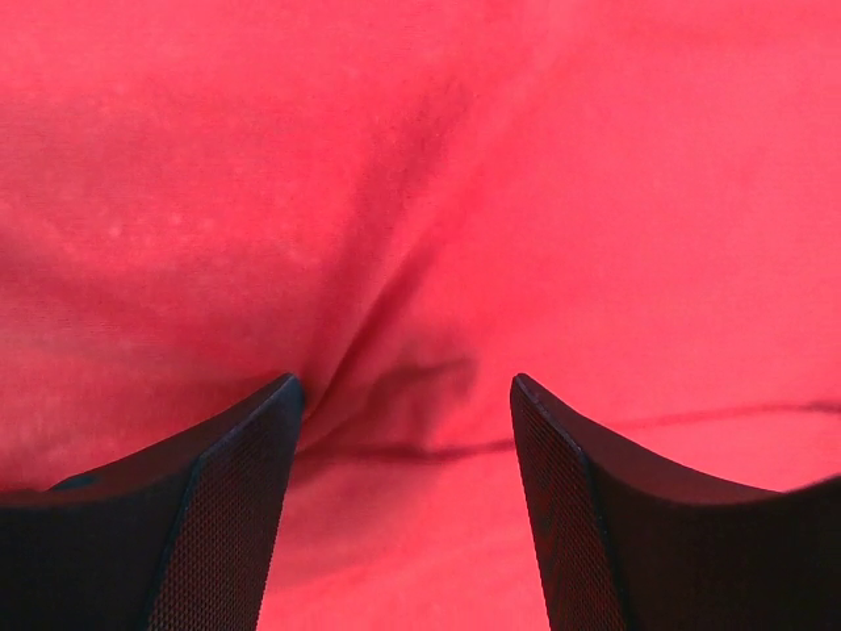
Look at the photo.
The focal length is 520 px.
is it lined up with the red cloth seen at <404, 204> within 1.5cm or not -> no
